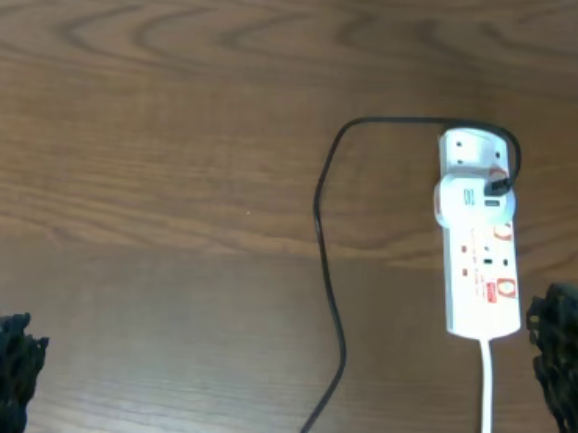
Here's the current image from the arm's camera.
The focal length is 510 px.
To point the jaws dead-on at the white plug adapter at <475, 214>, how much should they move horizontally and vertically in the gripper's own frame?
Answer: The in-plane displacement from the gripper axis to the white plug adapter at <475, 214> amounts to 19.3 centimeters right and 17.2 centimeters down.
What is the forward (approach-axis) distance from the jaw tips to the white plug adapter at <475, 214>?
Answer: That'd be 33.3 centimeters.
